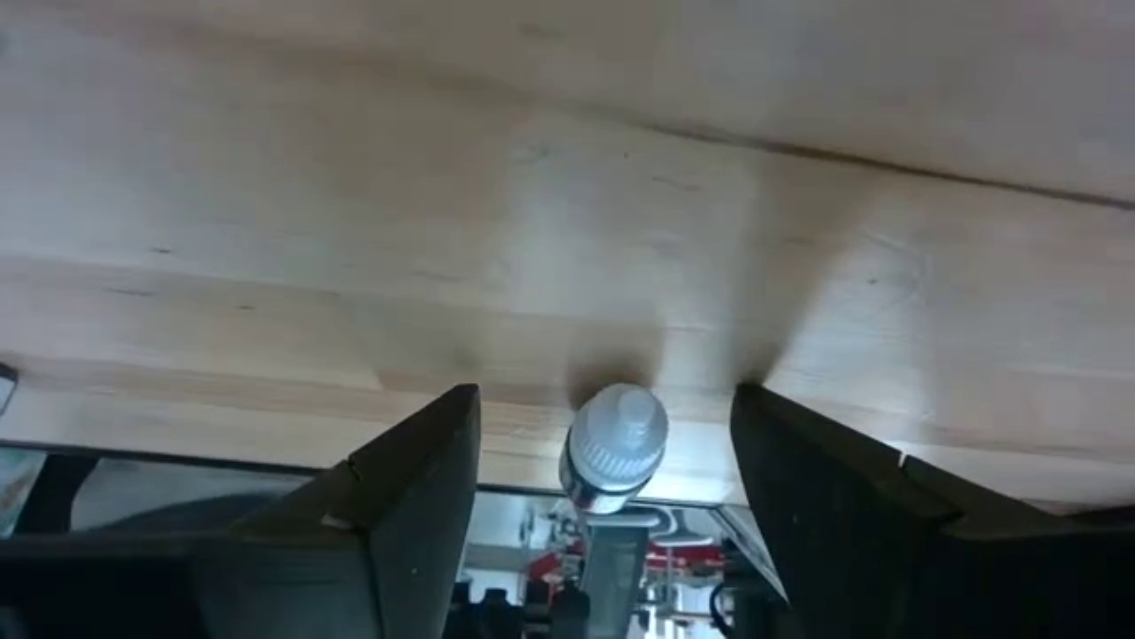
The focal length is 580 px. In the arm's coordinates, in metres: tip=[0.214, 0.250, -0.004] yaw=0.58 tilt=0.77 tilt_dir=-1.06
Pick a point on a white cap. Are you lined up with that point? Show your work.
White cap: pixel (616, 441)
Spot straight below the gripper: (620, 413)
Offset right in the image ≈ -0.001 m
Offset up in the image ≈ 0.008 m, ignoring height (the point only appears below the landing spot because of the viewpoint)
Image right, in the arm's axes = (cos(yaw), sin(yaw)) = (cos(0.58), sin(0.58)) = (0.836, 0.548)
Image up, in the arm's axes = (-sin(yaw), cos(yaw)) = (-0.548, 0.836)
Move = offset right × image right + offset up × image up = -0.001 × (0.836, 0.548) + 0.008 × (-0.548, 0.836) = (-0.005, 0.006) m
New position = tip + move = (0.214, 0.250) + (-0.005, 0.006) = (0.209, 0.256) m
Length of the move = √((-0.005)² + 0.006²) = 0.008 m
Lined up (within 0.02 m)? 0.008 < 0.02, so yes
